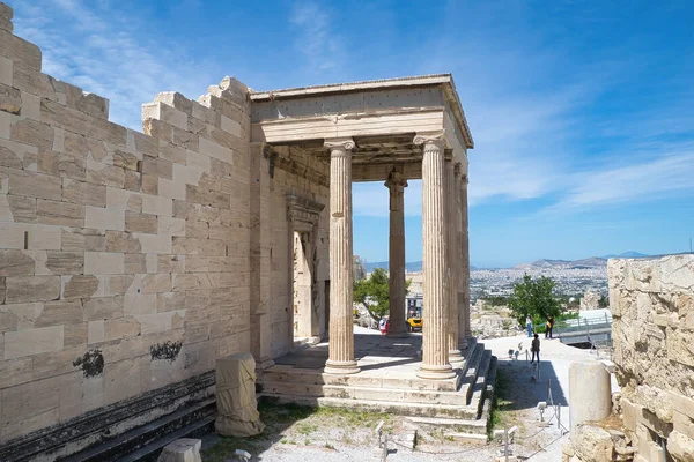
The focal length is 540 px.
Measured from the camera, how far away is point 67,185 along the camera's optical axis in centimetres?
913

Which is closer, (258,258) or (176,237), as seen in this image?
(176,237)

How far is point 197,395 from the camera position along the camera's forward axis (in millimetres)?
12180

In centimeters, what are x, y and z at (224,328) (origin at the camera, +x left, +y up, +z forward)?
(305, -244, 1361)

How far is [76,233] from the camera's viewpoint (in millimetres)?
9281

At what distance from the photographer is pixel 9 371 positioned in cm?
809

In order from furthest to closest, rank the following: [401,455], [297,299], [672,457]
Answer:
[297,299], [401,455], [672,457]

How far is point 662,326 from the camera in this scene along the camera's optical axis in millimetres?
5719

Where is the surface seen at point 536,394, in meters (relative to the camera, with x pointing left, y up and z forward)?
(-5.61, -4.85, 16.16)

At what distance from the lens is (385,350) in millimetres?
17156

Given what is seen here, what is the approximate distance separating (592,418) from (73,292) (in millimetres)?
8340

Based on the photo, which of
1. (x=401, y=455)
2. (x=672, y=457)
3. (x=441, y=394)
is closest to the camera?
(x=672, y=457)

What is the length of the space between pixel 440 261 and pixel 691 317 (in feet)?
27.6

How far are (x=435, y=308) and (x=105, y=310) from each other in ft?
24.4

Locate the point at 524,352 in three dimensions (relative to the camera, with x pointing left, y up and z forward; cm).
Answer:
(-803, -552, 2464)

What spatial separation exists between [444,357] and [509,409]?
2.68m

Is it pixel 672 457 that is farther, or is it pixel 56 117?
pixel 56 117

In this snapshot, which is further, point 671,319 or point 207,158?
point 207,158

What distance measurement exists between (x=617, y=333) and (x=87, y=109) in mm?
9191

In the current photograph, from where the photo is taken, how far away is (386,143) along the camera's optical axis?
15.7m

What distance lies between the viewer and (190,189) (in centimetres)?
1241

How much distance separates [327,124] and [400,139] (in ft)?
6.71

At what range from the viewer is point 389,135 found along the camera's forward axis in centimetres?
1391
